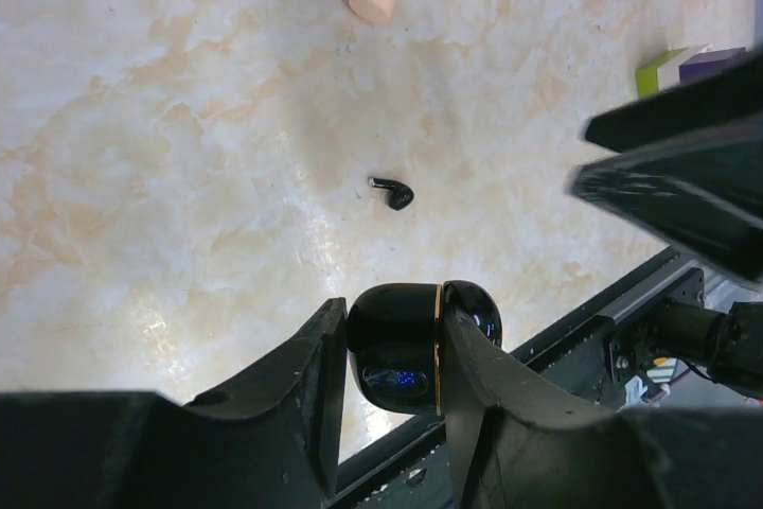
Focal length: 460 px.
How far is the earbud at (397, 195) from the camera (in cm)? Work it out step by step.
Physical span ≈ 2.4 cm
Opposite edges: (381, 179), (407, 205)
Apparent span = sqrt((407 - 381)^2 + (205 - 179)^2) = 37 px
Depth = focal length * physical span / apparent span = 460 * 2.4 / 37 = 29.8 cm
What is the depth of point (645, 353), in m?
0.519
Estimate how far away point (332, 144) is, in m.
0.280
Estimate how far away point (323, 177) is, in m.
0.281
